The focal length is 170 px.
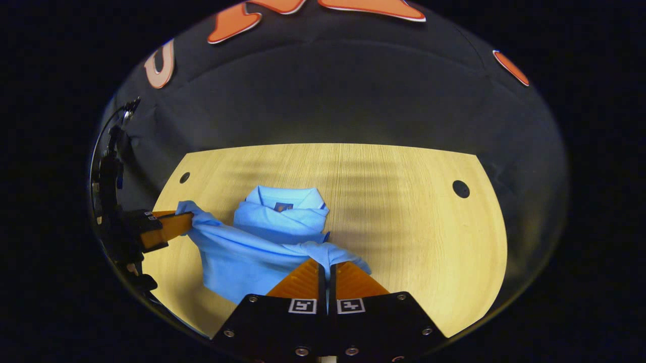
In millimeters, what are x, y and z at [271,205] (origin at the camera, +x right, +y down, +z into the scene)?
(-113, 49, 332)

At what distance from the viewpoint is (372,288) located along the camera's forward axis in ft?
0.269

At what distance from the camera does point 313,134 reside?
1.276 ft

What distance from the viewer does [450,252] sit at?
0.208 meters

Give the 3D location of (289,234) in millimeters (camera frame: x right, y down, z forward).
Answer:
(-62, 100, 276)

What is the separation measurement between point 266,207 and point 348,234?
16.8 cm

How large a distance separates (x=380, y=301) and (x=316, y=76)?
1.070ft

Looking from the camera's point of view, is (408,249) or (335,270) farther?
(408,249)

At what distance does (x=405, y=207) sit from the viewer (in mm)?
288

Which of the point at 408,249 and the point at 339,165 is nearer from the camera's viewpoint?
the point at 408,249

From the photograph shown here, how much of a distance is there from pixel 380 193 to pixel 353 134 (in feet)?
0.583

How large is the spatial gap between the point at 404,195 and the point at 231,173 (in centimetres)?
45.4

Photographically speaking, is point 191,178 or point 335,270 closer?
point 335,270

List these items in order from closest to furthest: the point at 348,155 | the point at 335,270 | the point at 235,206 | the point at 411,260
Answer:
the point at 335,270, the point at 411,260, the point at 235,206, the point at 348,155

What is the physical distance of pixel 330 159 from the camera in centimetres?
39.9

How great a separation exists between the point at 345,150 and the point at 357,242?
0.262 m

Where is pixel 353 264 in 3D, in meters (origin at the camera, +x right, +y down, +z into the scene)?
(0.025, 0.074, 0.117)

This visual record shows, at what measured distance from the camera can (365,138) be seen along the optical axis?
383mm

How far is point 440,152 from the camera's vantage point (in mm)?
366

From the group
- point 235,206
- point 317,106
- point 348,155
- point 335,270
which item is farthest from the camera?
point 348,155

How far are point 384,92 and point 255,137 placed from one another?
35.6 cm

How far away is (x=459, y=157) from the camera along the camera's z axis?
0.345 meters

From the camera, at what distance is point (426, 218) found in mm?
266
